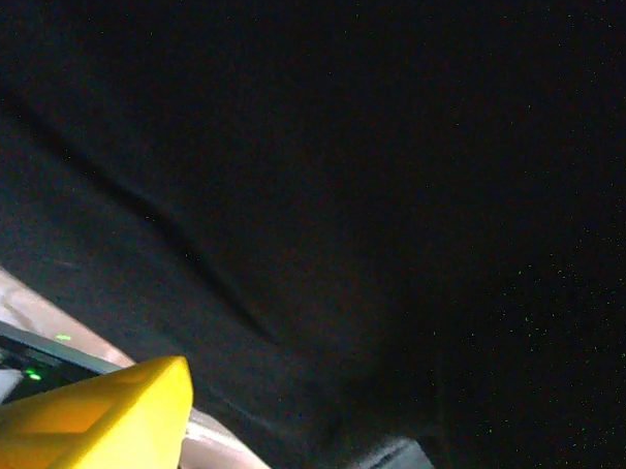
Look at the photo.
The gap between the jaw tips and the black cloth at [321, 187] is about 1.9 inches.
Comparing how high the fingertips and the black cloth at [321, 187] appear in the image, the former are lower.
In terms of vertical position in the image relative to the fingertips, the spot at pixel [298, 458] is further down.
